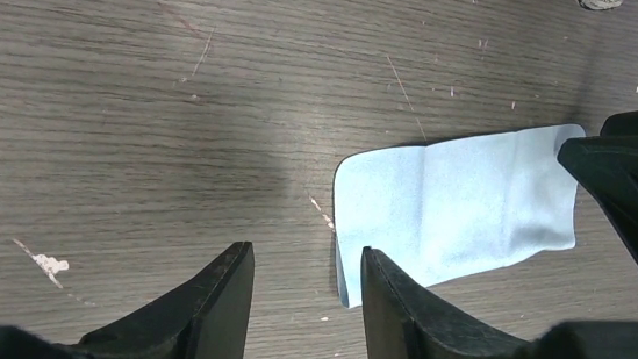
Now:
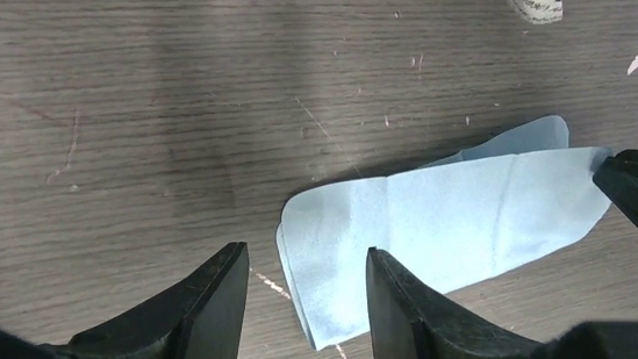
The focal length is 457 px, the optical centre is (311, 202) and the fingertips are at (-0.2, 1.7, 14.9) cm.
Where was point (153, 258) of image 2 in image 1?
[242, 180]
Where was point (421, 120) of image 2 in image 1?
[478, 96]
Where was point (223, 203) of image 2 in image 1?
[310, 139]
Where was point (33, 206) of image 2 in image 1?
[155, 107]
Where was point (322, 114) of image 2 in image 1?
[404, 74]
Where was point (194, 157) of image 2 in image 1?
[297, 90]
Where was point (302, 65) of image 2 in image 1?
[397, 27]
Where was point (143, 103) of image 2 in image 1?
[268, 33]
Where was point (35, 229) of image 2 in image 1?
[150, 130]
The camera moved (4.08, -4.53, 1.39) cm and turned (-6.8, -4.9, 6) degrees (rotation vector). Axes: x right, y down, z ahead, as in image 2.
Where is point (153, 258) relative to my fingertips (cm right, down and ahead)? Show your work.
Same point in image 1: (242, 180)
Lens distortion: small
With the camera's turn undone = (242, 180) rotated by (6.8, 4.9, -6) degrees = (276, 131)
Shift in y = 131 - 258 = -127 px
Pixels from centre = 131 - 202 = -71 px
Depth = (focal length × move down - pixels from centre × move ahead) / shift = (457 × (-4.53) - (-71) × 1.39) / (-127) = (-2070.21 - (-98.69)) / (-127) = -1971.52 / (-127) = 15.5 cm
Right of the camera = (x - centre x) × depth / focal length = (153 - 311) × 15.5 / 457 = -5.4 cm
Down from the camera = (y - centre y) × depth / focal length = (258 - 202) × 15.5 / 457 = 1.9 cm
Offset = (right, down, depth) - fingertips = (-5.4, 1.9, 15.5) - (-0.2, 1.7, 14.9) = (-5.2, 0.2, 0.6) cm
Would the fingertips close on that exact spot? no
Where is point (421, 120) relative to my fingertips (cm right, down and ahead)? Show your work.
Same point in image 1: (478, 96)
Lens distortion: small
With the camera's turn undone = (478, 96) rotated by (6.8, 4.9, -6) degrees = (515, 11)
Shift in y = 11 - 120 = -109 px
Pixels from centre = 11 - 202 = -191 px
Depth = (focal length × move down - pixels from centre × move ahead) / shift = (457 × (-4.53) - (-191) × 1.39) / (-109) = (-2070.21 - (-265.49)) / (-109) = -1804.72 / (-109) = 16.6 cm
Right of the camera = (x - centre x) × depth / focal length = (421 - 311) × 16.6 / 457 = 4.0 cm
Down from the camera = (y - centre y) × depth / focal length = (120 - 202) × 16.6 / 457 = -3.0 cm
Offset = (right, down, depth) - fingertips = (4.0, -3.0, 16.6) - (-0.2, 1.7, 14.9) = (4.2, -4.7, 1.7) cm
Would the fingertips close on that exact spot? no
